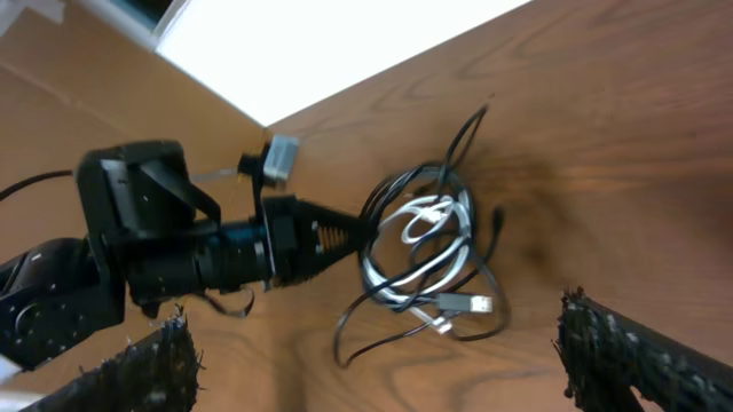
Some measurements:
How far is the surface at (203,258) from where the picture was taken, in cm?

28cm

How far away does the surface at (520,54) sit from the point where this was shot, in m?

0.52m

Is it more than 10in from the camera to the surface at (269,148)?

Yes

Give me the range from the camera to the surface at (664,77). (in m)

0.37m

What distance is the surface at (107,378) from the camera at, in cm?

7cm

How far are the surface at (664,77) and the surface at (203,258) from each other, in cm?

46cm

